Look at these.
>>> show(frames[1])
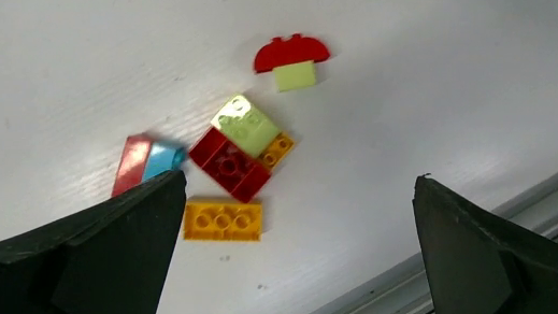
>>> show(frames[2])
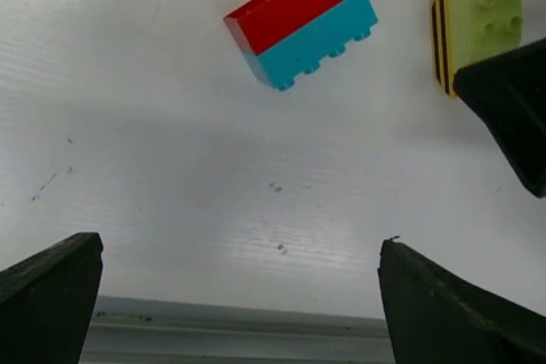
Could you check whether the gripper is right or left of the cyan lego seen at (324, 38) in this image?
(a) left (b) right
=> (a)
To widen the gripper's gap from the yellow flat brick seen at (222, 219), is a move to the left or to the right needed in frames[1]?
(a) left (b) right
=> (b)
